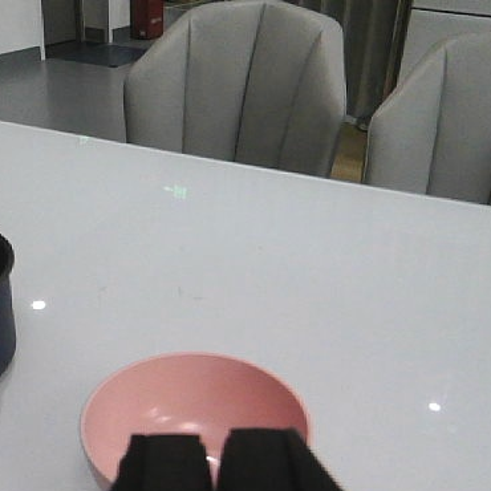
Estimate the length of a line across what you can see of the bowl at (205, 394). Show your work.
Physical size ≈ 13.4 cm
Opposite edges: (80, 425), (303, 406)
Size in pixels = √((303 − 80)² + (425 − 406)²) = 224 px
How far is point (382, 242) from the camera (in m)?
0.745
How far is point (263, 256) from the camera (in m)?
0.700
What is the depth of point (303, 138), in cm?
130.5
